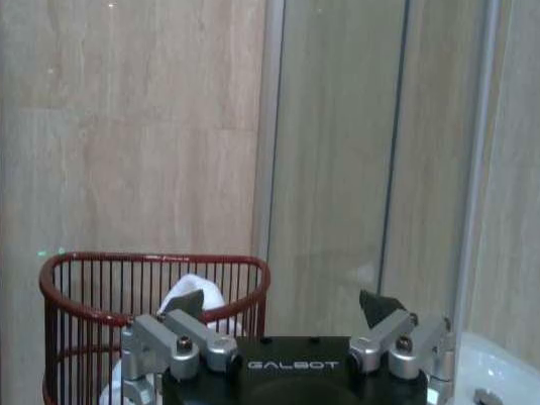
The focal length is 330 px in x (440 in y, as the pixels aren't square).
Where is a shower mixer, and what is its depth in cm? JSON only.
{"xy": [385, 378], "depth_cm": 13.9}
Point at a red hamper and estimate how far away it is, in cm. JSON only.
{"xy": [95, 292], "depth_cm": 66.2}
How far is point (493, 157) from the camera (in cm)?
107.7
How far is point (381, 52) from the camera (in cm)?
48.0
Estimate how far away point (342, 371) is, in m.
0.141
